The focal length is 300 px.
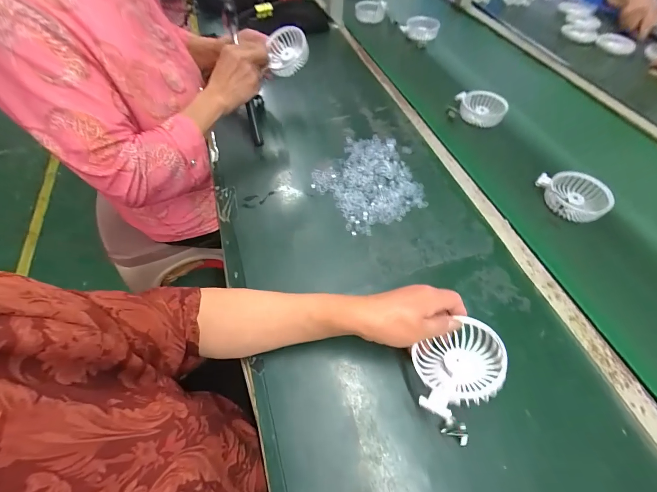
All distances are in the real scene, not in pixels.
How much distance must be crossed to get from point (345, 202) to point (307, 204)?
0.216 ft

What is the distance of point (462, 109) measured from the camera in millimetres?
631

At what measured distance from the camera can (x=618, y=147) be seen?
1.934ft

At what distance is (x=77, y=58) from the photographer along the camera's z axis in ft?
1.196

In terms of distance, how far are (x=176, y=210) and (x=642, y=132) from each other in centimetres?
91.2

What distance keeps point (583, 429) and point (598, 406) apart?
0.110 feet

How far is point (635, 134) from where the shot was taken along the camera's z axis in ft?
1.854

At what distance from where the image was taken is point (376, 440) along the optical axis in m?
0.326

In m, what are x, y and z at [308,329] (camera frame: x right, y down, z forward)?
(-0.022, 0.092, 0.328)

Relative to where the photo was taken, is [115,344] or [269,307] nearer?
[115,344]

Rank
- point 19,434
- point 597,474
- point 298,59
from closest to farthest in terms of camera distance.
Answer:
point 19,434 → point 597,474 → point 298,59

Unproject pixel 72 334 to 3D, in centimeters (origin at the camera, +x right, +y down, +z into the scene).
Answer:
(-18.7, 6.5, 21.7)

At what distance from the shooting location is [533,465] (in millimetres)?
314

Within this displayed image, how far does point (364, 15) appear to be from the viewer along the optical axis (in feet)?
2.741

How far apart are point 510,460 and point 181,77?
0.718m

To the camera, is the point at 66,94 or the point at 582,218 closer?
the point at 66,94

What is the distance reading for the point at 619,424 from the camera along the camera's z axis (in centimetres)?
32.5

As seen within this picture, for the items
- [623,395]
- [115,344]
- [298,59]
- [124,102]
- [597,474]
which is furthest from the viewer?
[298,59]

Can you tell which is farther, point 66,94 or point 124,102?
point 124,102

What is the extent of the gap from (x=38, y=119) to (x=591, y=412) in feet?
2.421

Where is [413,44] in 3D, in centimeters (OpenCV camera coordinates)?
(23.2, -55.0, 81.2)

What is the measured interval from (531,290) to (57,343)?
20.12 inches

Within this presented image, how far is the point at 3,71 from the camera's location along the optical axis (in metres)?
0.333
